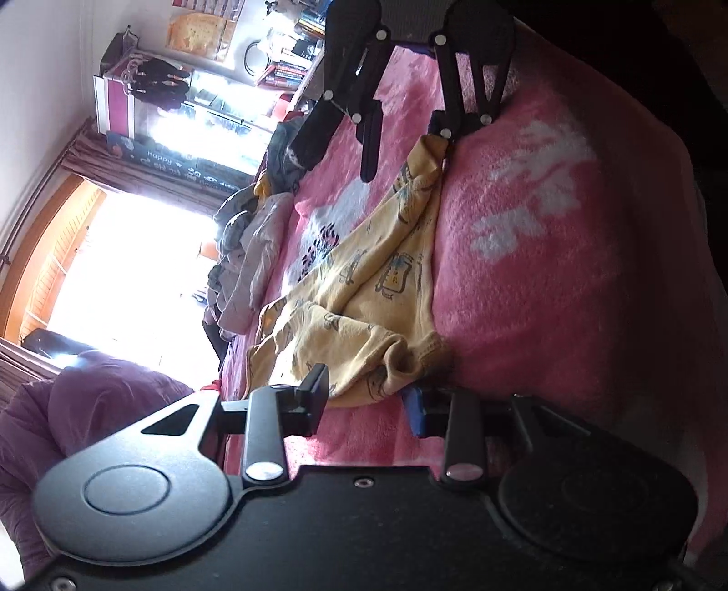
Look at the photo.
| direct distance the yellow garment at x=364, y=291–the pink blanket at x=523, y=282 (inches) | 4.9 |
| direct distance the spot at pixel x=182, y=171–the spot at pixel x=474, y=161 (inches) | 101.3 |
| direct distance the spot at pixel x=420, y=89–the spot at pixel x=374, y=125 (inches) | 5.5 |
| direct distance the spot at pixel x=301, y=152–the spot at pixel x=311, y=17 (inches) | 50.6 |
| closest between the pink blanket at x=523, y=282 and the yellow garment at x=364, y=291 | pink blanket |
